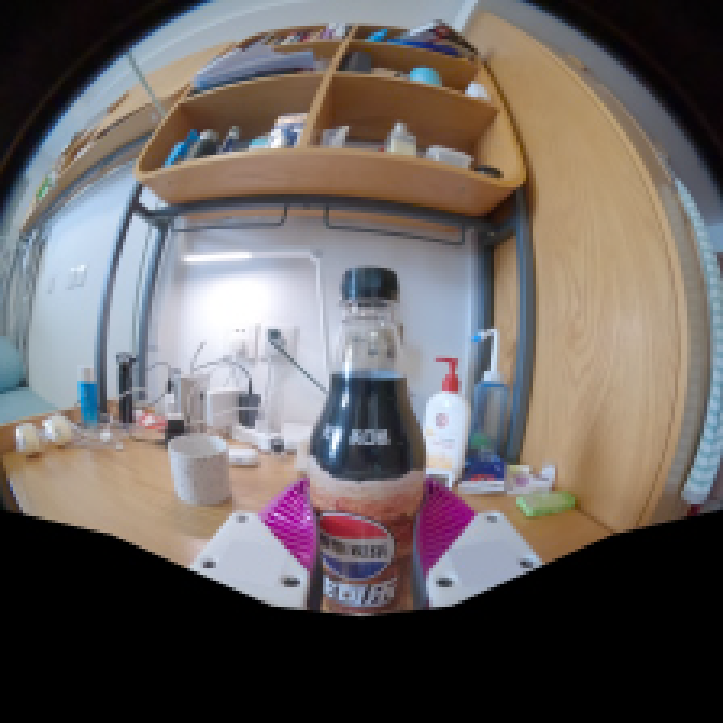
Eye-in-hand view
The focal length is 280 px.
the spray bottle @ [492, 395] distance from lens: 19.9 inches.
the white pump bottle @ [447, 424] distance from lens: 16.5 inches.
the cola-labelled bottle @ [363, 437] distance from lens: 3.9 inches.
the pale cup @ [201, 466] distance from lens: 10.6 inches.
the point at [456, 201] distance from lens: 19.3 inches.
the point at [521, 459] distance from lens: 18.1 inches.
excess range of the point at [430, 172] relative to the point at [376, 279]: 11.6 inches.
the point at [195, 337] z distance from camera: 24.6 inches.
